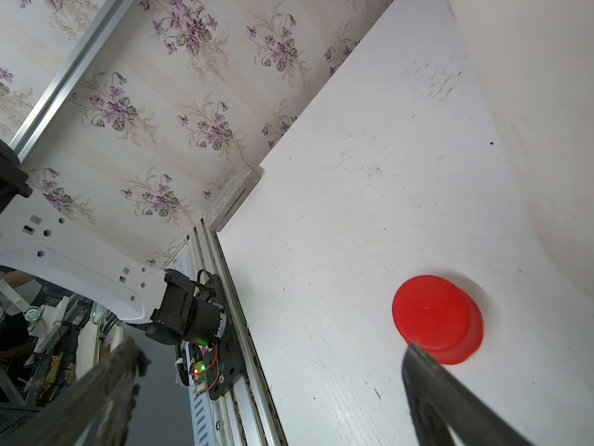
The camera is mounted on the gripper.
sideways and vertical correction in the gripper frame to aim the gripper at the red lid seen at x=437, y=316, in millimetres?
right: 151 millimetres / down: 101 millimetres
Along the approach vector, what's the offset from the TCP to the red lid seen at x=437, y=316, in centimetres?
11.2 centimetres
